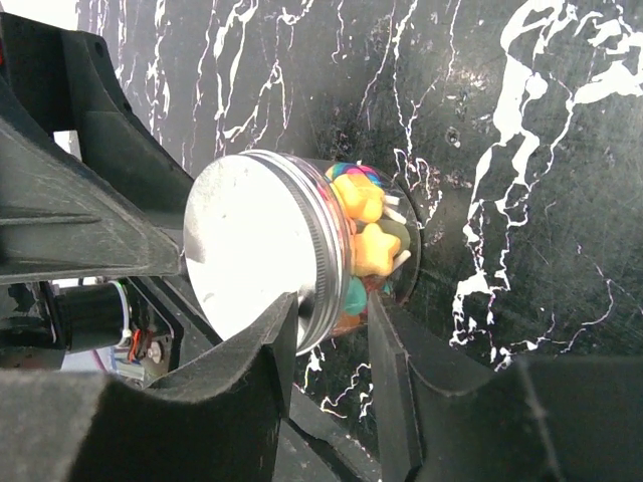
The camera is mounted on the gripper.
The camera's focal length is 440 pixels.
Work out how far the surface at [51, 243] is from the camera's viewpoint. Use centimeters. 17.7cm
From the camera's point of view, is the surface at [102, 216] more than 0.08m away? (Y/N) Y
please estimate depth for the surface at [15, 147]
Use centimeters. 16.5cm
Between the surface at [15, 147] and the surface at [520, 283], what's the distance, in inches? 7.7in
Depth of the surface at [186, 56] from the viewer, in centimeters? 34.0cm
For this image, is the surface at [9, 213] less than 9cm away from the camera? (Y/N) N
